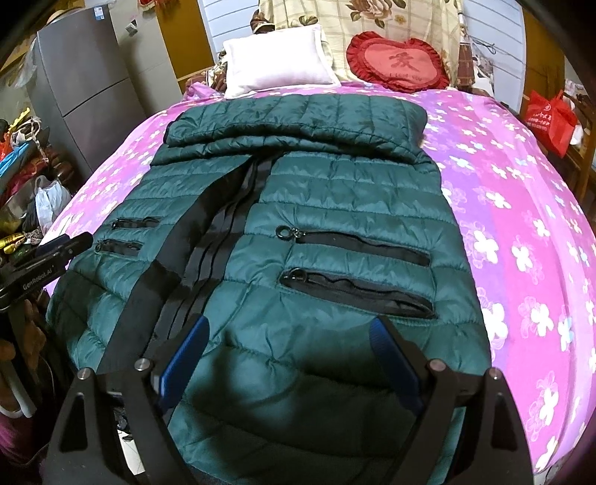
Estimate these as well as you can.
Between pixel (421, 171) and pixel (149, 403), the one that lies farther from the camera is pixel (421, 171).
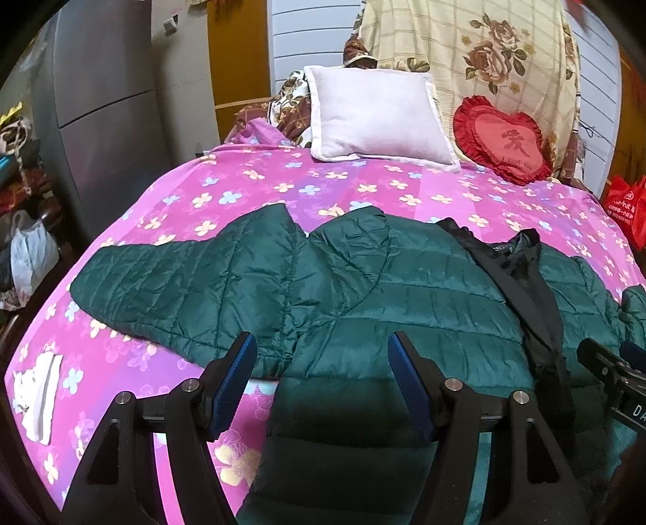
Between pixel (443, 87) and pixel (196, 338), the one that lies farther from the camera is pixel (443, 87).
